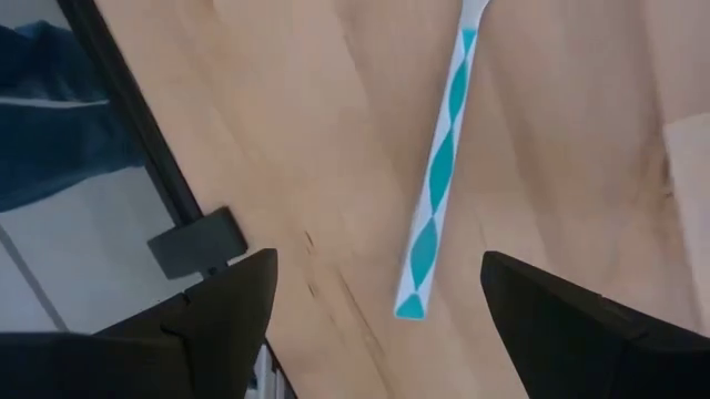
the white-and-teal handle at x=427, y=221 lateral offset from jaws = right: 1.9 centimeters
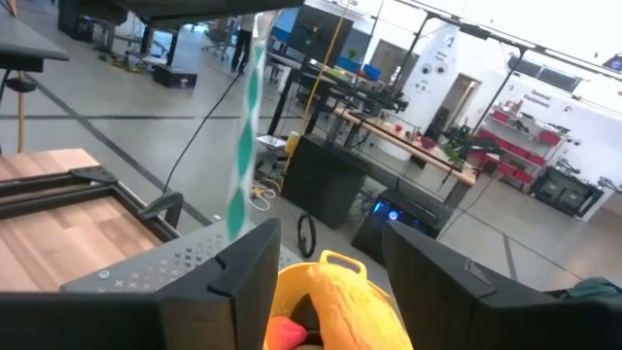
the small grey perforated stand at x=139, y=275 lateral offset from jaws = left: 17.3 centimeters
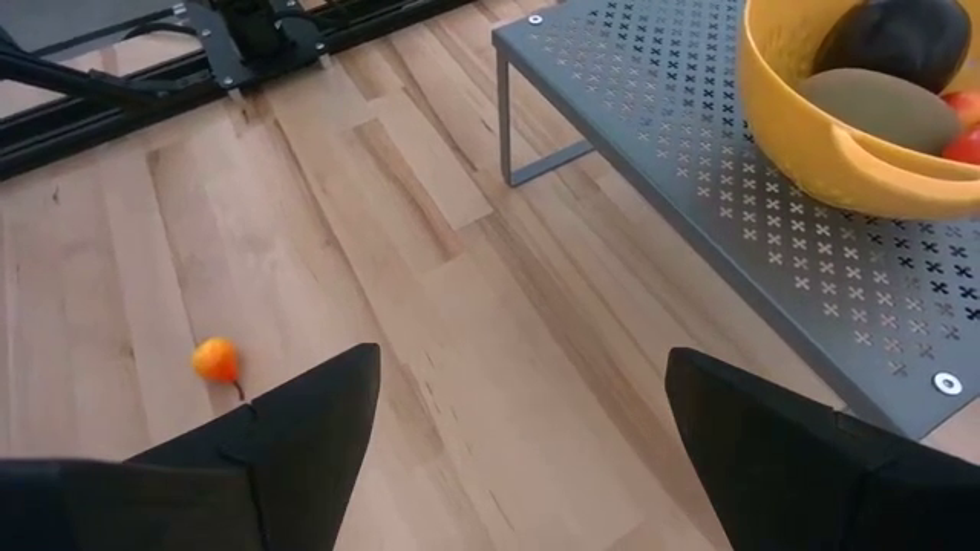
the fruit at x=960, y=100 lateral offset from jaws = right: 20.0 centimeters
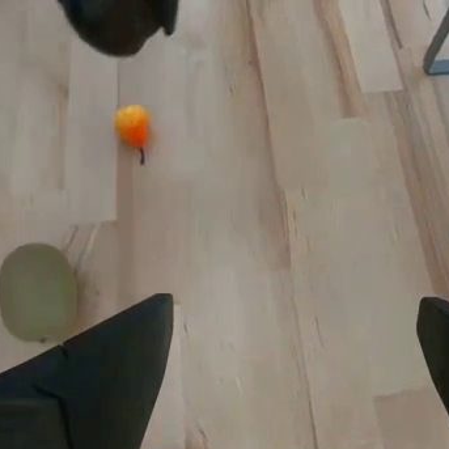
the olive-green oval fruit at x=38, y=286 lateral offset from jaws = left: 16.8 centimeters
